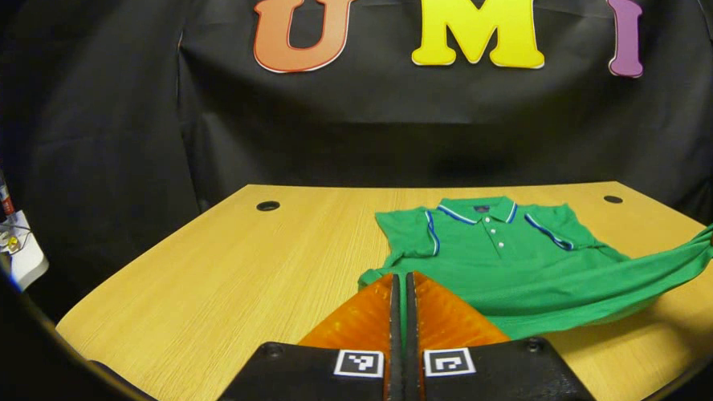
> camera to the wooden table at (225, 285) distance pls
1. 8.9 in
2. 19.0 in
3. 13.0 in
3
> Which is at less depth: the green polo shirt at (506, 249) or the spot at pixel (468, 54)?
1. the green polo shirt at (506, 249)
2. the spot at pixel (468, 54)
1
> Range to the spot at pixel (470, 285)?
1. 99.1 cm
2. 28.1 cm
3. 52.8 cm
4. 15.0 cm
2
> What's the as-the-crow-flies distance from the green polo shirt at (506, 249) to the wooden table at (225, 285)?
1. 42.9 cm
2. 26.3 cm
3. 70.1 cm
1
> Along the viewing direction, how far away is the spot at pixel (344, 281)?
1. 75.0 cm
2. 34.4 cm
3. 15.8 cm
2
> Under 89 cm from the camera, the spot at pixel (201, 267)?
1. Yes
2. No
1
